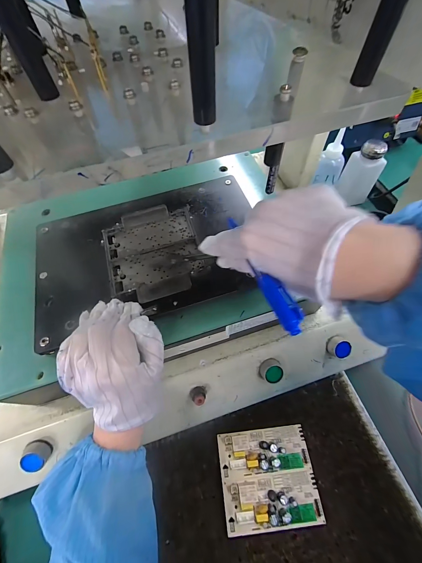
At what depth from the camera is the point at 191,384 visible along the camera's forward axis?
318mm

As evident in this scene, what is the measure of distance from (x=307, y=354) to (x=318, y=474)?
13.9 centimetres

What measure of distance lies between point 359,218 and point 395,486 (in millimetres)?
338

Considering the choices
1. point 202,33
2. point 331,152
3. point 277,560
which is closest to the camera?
point 202,33

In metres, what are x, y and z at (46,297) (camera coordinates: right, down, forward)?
(-0.183, 0.018, 0.274)

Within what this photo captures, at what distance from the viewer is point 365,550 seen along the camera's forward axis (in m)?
0.269

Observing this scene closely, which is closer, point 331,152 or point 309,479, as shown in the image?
point 309,479

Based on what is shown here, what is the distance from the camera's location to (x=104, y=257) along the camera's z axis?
11.61 inches

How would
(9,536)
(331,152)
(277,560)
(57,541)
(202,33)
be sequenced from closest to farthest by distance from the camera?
(202,33) → (57,541) → (277,560) → (9,536) → (331,152)

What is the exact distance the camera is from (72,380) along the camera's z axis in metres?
0.222

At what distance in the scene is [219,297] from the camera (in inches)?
10.64

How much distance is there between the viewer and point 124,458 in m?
0.245

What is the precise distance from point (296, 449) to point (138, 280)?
28.6cm

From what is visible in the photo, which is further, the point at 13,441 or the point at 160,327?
the point at 13,441

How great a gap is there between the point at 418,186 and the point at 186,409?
413mm

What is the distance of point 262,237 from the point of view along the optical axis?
16.4 centimetres

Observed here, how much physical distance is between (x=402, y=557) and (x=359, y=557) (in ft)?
0.145

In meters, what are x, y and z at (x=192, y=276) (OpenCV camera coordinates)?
(-0.021, -0.006, 0.278)

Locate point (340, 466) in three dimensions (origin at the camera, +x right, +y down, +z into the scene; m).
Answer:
(0.158, 0.226, 0.305)

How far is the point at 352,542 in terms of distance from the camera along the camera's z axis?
272mm

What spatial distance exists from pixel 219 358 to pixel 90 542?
20.0 centimetres

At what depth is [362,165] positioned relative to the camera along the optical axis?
0.462 metres

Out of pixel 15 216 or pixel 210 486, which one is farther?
pixel 15 216
